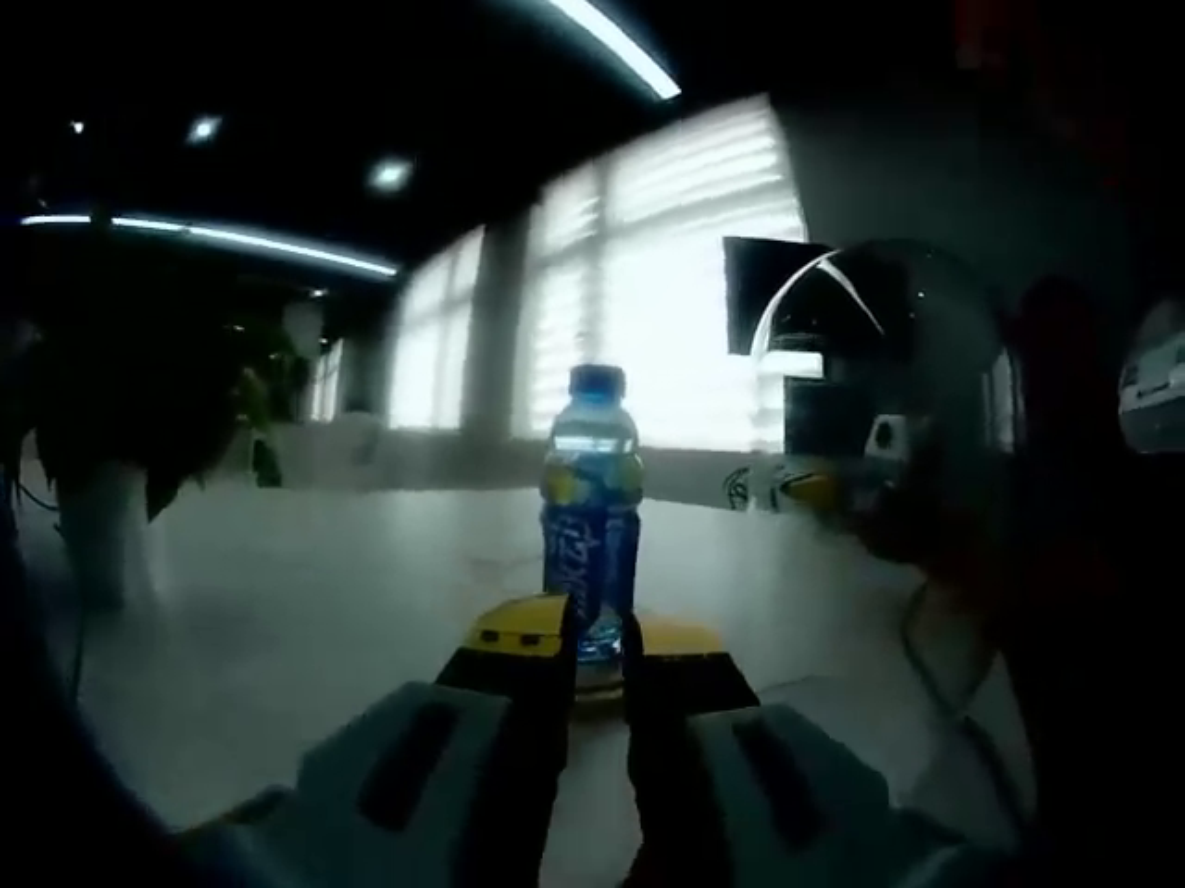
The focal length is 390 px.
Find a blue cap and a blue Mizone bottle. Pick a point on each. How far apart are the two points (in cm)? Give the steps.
Blue cap: at (602, 380), depth ≈ 26.7 cm
Blue Mizone bottle: at (589, 489), depth ≈ 24.5 cm
Gap across the image ≈ 7.2 cm
Depth gap = 26.7 - 24.5 = 2.2 cm
Total distance = √(gap across the image² + depth gap²) = √(7.2² + 2.2²) = 7.5 cm
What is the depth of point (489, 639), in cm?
8.3
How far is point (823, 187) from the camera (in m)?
1.28
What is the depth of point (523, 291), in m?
2.60
